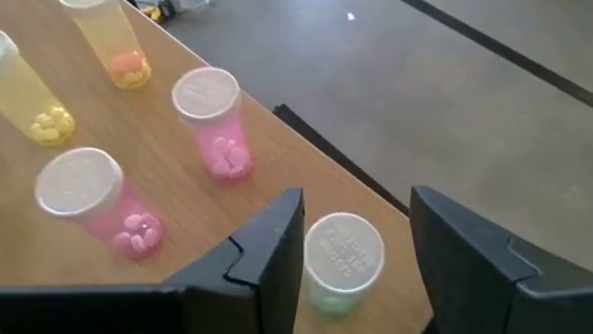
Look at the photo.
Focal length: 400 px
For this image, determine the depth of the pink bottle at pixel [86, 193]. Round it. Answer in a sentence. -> The depth is 13 cm.
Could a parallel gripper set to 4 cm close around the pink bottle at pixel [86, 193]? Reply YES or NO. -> YES
